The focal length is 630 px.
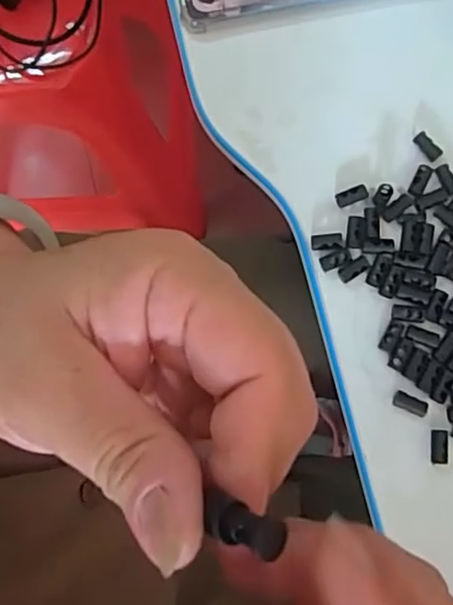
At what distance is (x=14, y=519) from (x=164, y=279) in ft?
0.50

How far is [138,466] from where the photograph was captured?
0.460 ft

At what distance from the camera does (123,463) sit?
5.56 inches

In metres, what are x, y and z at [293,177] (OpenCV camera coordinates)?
(0.041, -0.076, 0.373)

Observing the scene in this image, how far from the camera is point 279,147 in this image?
376mm

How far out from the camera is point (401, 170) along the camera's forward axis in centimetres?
36.8

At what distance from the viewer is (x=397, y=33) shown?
38.6 cm

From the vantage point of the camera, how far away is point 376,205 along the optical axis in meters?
0.36

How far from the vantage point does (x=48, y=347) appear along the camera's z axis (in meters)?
0.15

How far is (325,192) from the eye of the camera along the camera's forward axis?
0.37 metres

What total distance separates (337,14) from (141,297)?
1.034ft

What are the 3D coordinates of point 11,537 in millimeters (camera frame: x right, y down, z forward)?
(-82, 89, 248)

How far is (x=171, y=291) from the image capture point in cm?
14.9

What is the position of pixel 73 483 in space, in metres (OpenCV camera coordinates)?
(-0.069, 0.081, 0.292)

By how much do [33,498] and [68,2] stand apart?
0.50 metres

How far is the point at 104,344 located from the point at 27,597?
14.1 centimetres
